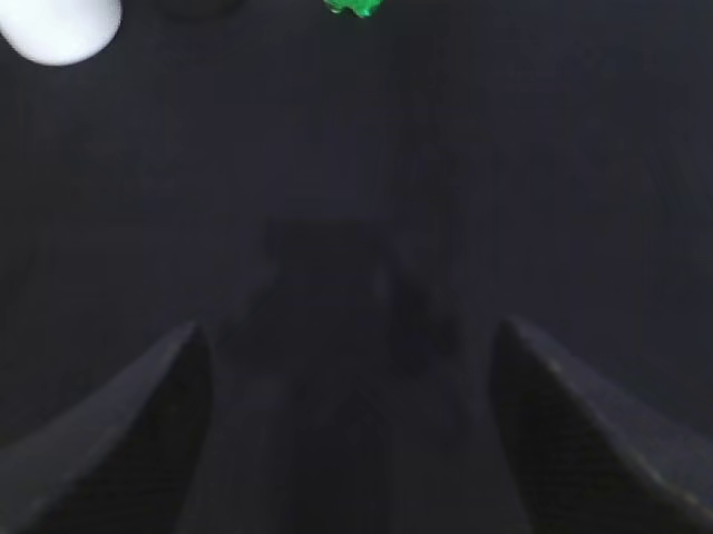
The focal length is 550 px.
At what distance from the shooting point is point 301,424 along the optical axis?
334 mm

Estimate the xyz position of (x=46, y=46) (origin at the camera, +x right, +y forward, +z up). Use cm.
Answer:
(-22.8, 40.1, 14.6)

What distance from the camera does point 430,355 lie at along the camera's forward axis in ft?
1.147

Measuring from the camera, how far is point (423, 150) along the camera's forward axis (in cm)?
40.5

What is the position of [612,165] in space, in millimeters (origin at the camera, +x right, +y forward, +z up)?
(184, 401, 59)

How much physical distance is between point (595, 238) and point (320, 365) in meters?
0.207

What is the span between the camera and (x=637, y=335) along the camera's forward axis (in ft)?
1.166

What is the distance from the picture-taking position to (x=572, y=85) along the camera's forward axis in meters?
0.426

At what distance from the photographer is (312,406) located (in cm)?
33.8

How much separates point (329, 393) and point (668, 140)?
308 mm

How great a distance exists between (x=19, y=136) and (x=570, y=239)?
40.7 centimetres

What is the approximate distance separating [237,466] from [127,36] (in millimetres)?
341

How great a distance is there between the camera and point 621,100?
1.380 ft

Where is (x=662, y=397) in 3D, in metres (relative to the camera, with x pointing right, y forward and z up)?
(0.188, 0.341, -0.094)

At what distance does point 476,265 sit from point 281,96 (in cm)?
19.7

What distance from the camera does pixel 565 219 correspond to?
1.264ft

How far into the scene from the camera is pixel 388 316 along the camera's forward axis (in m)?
0.359

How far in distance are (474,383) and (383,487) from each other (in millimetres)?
83
